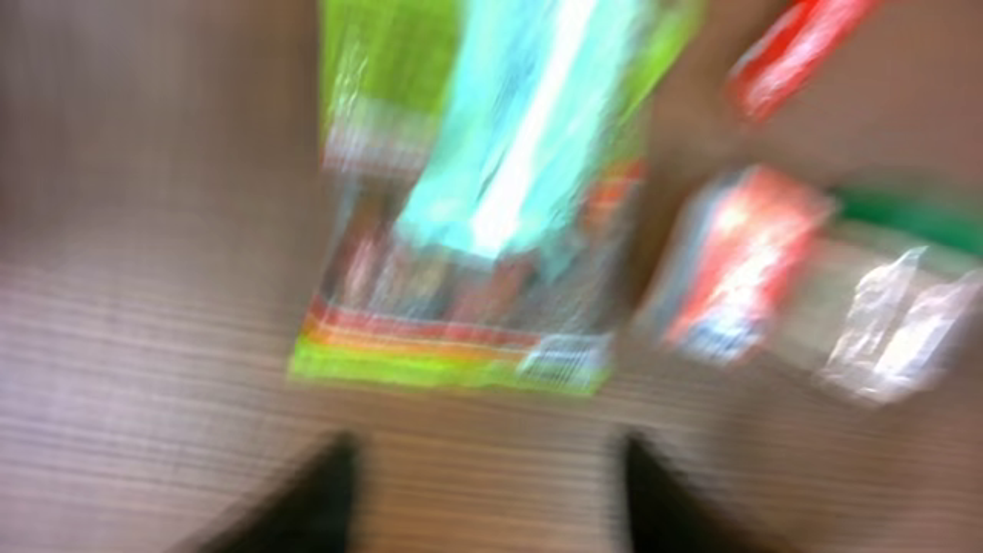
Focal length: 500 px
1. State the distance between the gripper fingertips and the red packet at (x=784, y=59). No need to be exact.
21 cm
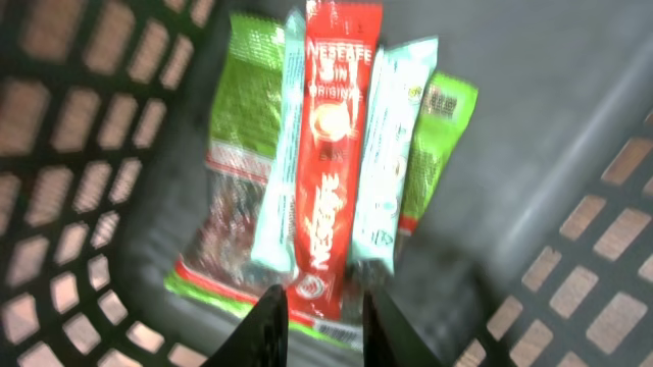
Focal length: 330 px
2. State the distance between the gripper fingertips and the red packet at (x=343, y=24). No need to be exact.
12 cm
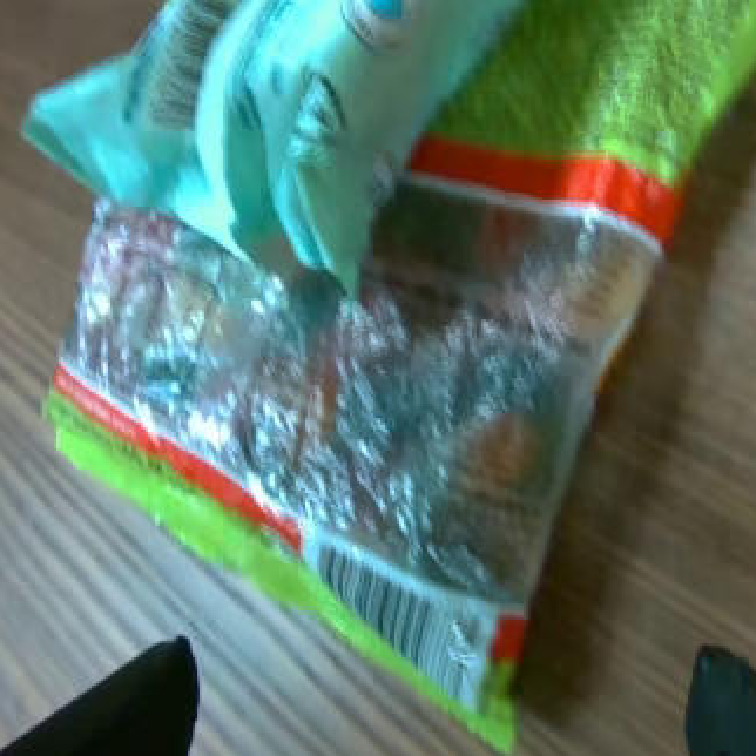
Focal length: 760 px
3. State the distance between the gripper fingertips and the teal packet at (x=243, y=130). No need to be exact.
8 cm
